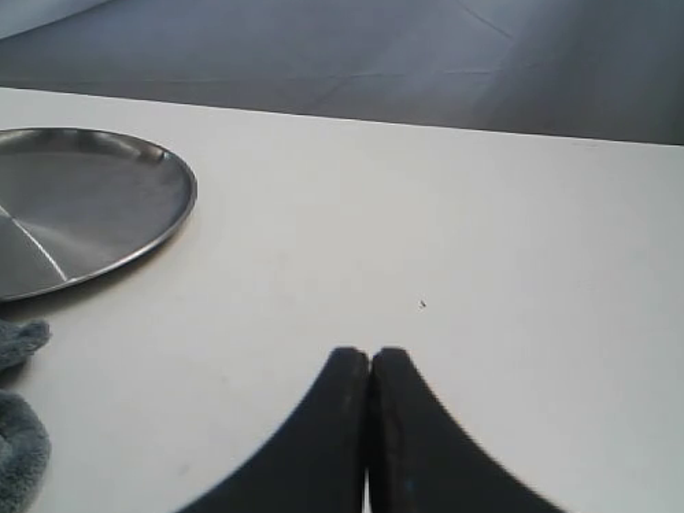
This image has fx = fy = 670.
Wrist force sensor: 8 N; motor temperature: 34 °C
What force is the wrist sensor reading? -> 8 N
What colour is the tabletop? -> The tabletop is white.
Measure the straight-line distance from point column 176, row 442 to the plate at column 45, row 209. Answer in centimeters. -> About 22.5 centimetres, straight-line.
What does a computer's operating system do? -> It manages the computer's hardware and lets other programs run on it.
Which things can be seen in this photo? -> A round metal tray, some fuzzy grey material, a white tabletop and dark gripper fingers are in view.
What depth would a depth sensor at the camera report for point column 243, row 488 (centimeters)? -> Point column 243, row 488 sits about 7.2 centimetres away.
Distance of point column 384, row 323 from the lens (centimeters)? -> 35.6 centimetres.
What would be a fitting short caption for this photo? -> Gripper over a nearly empty table
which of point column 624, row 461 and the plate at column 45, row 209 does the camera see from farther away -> My answer is the plate at column 45, row 209.
